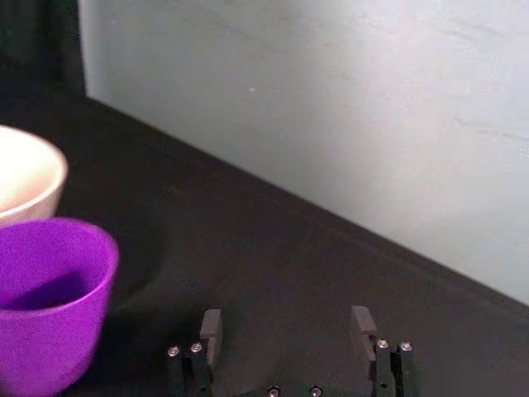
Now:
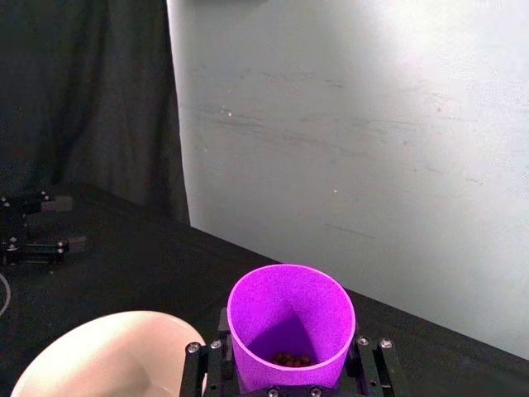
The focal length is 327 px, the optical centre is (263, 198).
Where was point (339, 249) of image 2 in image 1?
[247, 152]
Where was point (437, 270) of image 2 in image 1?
[333, 180]
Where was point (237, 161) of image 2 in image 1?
[150, 41]
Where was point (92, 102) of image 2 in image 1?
out of view
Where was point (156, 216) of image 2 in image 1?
[38, 75]
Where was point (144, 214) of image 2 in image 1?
[21, 71]
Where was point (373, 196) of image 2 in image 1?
[287, 99]
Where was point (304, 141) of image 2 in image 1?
[227, 27]
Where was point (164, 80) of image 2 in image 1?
out of view
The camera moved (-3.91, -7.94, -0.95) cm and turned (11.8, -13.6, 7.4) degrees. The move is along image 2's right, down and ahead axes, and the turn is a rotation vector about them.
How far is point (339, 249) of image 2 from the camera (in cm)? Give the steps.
Same point in image 1: (247, 152)
Lens distortion: small
With the camera's turn undone = (247, 152) rotated by (-11.8, 13.6, -7.4) degrees = (324, 217)
Shift in y = 217 − 249 = -32 px
Pixels from centre = 217 − 198 = 19 px
Depth = (focal length × move down − pixels from centre × move ahead) / shift = (327 × (-7.94) − 19 × (-0.95)) / (-32) = (-2596.38 − (-18.05)) / (-32) = -2578.33 / (-32) = 80.6 cm
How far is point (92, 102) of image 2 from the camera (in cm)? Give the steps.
Same point in image 1: out of view, so can't triangulate
Depth ≈ 82.2 cm
